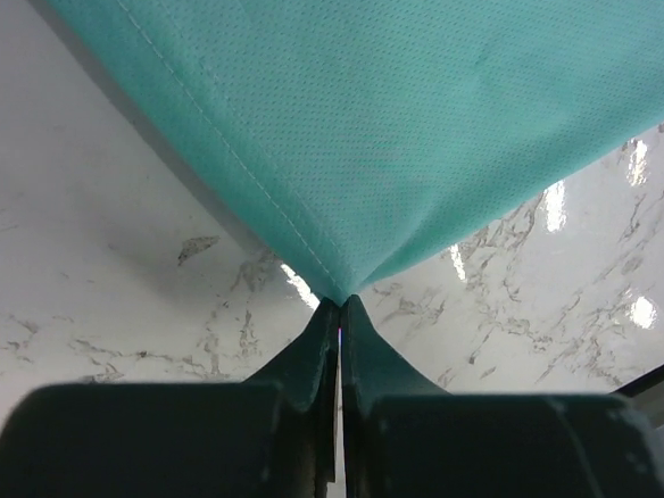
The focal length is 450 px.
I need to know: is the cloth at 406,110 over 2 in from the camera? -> Yes.
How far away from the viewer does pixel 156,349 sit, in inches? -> Around 6.1 in.
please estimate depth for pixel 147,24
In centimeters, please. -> Around 9.1 cm.
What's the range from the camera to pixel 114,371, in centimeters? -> Around 15.4 cm.
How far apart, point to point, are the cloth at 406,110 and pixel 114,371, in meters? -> Around 0.128 m.
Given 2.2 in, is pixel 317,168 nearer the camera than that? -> No.
